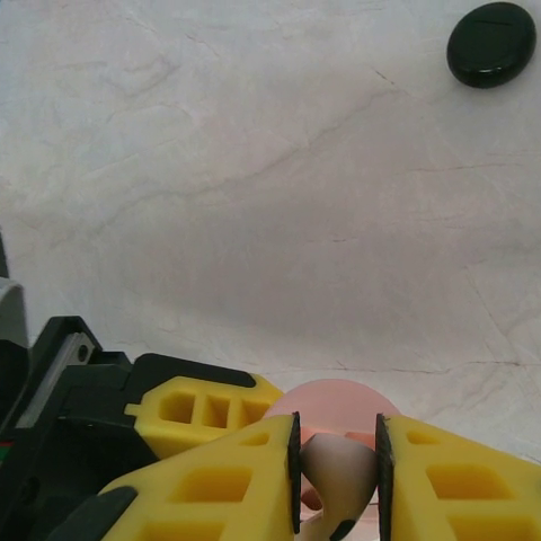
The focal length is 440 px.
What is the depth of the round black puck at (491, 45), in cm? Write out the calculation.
True size ≈ 4.7 cm
Edges: (448, 45), (534, 45)
Size in pixels = 534 − 448 = 86 px
Depth = focal length × true size ÷ size in pixels = 440 × 4.7 ÷ 86 = 24.0 cm
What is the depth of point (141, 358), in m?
0.14
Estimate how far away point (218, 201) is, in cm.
33.3
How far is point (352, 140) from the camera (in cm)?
29.5
